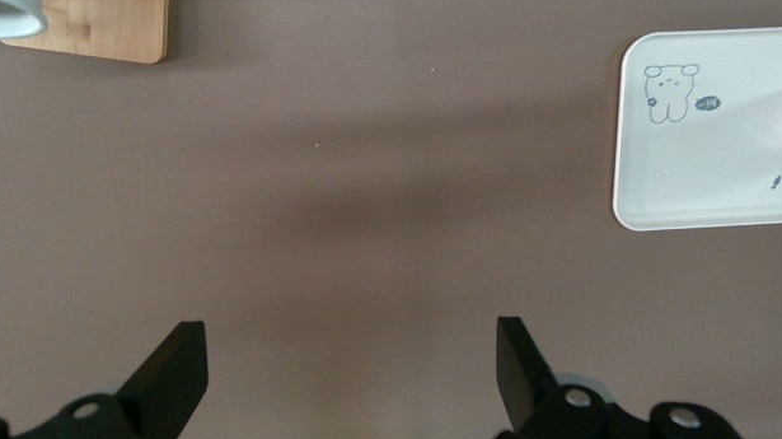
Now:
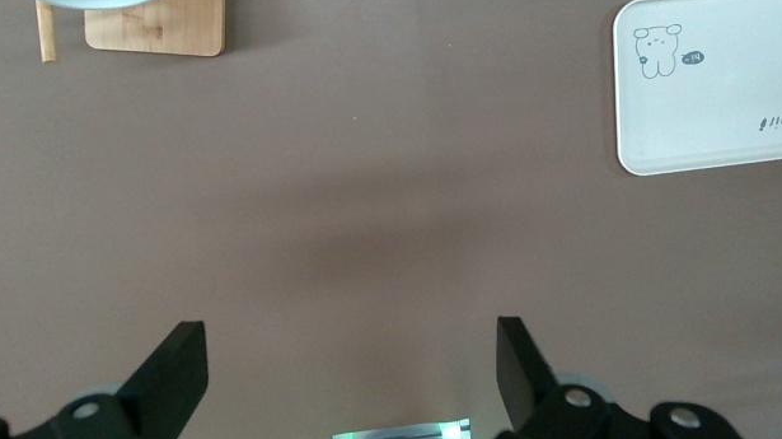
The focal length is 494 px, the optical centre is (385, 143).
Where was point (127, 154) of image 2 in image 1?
[47, 170]
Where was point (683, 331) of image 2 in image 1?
[663, 395]
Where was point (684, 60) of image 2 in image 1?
[698, 105]
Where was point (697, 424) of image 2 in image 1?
on the gripper
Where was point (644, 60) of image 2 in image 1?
[652, 102]
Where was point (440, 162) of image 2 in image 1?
[412, 201]
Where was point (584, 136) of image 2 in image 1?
[577, 183]
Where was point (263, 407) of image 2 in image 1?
out of view
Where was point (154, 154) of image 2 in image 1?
[79, 172]
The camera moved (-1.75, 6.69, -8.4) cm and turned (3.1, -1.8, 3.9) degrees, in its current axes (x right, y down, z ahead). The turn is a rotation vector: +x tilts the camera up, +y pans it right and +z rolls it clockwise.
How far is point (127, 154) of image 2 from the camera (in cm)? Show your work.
Same point in image 1: (47, 170)
Lens distortion: small
Corrected for the turn = (47, 170) rotated by (-3.1, 1.8, -3.9) degrees = (71, 218)
Disparity in y = 218 − 154 = 64 px
Pixels from centre = 218 − 143 = 75 px
Depth = (focal length × move down − pixels from centre × move ahead) / disparity = (494 × 6.69 − 75 × (-8.4)) / 64 = (3304.86 − (-630)) / 64 = 3934.86 / 64 = 61.5 cm
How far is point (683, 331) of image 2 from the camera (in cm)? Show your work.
Same point in image 1: (663, 395)
Lens distortion: small
Corrected for the turn = (663, 395) rotated by (-3.1, 1.8, -3.9) degrees = (711, 414)
Disparity in y = 414 − 331 = 83 px
Pixels from centre = 414 − 143 = 271 px
Depth = (focal length × move down − pixels from centre × move ahead) / disparity = (494 × 6.69 − 271 × (-8.4)) / 83 = (3304.86 − (-2276.4)) / 83 = 5581.26 / 83 = 67.2 cm
